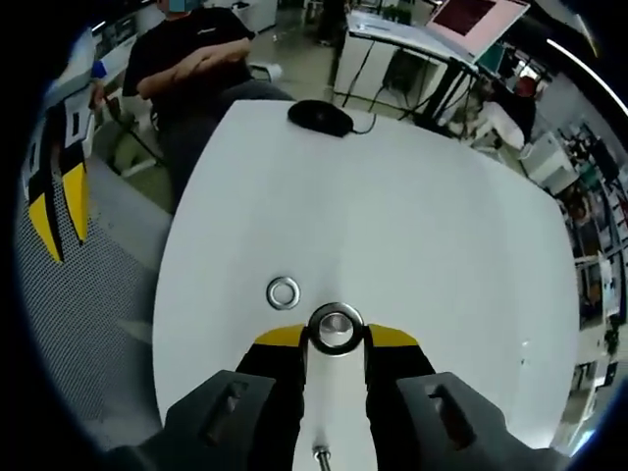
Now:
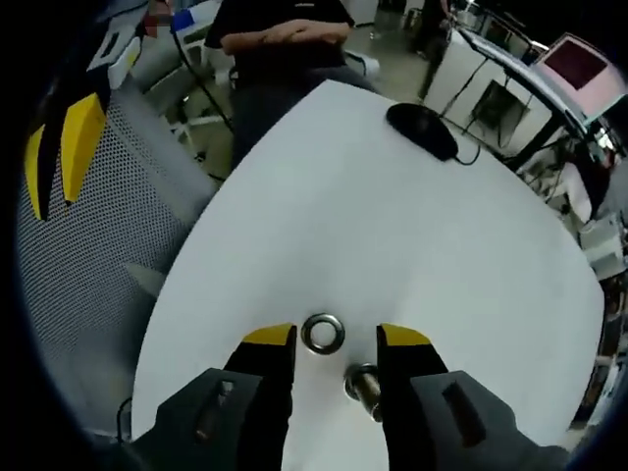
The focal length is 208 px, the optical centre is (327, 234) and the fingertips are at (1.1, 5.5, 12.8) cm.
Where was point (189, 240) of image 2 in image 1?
[162, 271]
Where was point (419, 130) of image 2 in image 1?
[318, 121]
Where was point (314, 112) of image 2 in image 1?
[231, 133]
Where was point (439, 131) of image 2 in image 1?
[335, 116]
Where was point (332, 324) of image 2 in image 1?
[289, 285]
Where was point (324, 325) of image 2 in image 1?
[281, 287]
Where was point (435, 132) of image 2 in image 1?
[331, 118]
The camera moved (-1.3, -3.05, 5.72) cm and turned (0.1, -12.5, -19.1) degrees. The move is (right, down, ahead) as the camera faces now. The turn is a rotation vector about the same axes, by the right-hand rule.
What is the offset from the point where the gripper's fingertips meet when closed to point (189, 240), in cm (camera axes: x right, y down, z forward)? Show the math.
Same point in image 1: (162, 271)
Lens distortion: too large to triangulate
Estimated depth ≈ 18.2 cm
Right of the camera ≈ -14.4 cm
Down from the camera ≈ 0.7 cm
Offset = (right, down, depth) - fingertips = (-14.4, 0.7, 18.2) - (1.1, 5.5, 12.8) = (-15.5, -4.8, 5.4) cm
Would the fingertips close on that exact spot? no
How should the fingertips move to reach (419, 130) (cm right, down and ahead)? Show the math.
Same point in image 1: (318, 121)
Lens distortion: too large to triangulate
Estimated depth ≈ 23.3 cm
Right of the camera ≈ 12.2 cm
Down from the camera ≈ -13.9 cm
Offset = (right, down, depth) - fingertips = (12.2, -13.9, 23.3) - (1.1, 5.5, 12.8) = (11.1, -19.4, 10.5) cm
Would the fingertips close on that exact spot? no
